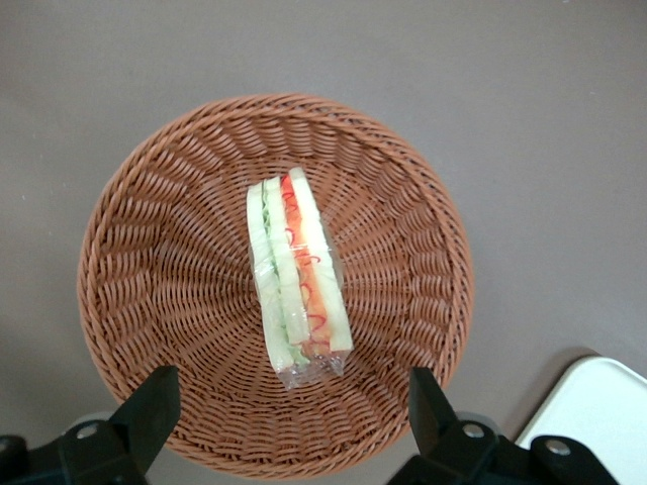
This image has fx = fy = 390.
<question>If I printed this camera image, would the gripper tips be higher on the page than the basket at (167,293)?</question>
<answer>No.</answer>
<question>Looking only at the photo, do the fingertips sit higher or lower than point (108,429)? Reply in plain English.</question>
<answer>The fingertips are higher in the photo.</answer>
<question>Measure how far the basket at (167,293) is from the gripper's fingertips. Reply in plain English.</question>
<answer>Distance from the fingertips to the basket: 20.8 centimeters.</answer>
